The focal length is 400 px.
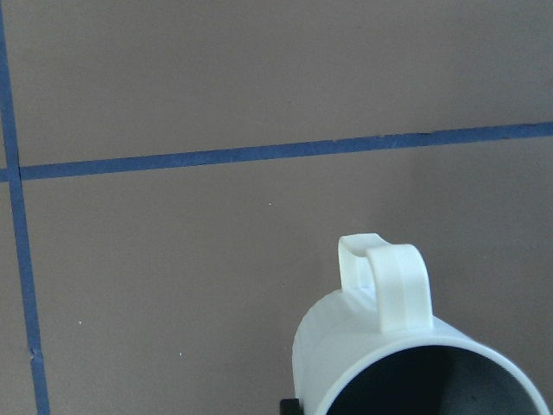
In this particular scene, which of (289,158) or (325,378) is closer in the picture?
(325,378)

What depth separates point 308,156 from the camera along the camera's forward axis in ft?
0.955

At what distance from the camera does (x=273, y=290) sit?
298 mm

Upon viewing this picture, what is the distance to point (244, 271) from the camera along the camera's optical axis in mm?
298

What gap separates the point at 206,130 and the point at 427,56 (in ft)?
0.544

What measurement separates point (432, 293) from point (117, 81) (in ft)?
0.909

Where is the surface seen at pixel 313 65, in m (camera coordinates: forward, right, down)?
(0.287, 0.026, -0.103)

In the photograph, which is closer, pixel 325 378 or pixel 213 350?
pixel 325 378

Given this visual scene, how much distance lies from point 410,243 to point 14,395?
32.3 centimetres

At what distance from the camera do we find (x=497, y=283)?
0.961ft

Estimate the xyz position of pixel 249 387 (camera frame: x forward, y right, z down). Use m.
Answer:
(0.303, -0.021, 0.134)

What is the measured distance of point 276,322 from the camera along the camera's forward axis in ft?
0.982

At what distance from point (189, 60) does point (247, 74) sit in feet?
0.141

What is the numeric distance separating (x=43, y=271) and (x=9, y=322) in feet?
0.158

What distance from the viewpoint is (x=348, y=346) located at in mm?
161

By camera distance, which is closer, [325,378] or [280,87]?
[325,378]

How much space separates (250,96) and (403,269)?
179 millimetres

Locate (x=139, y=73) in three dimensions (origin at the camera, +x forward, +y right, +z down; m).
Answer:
(0.291, -0.099, -0.099)

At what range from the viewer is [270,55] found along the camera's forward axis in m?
0.288

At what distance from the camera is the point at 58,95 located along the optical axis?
0.962ft

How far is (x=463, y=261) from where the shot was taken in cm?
29.3
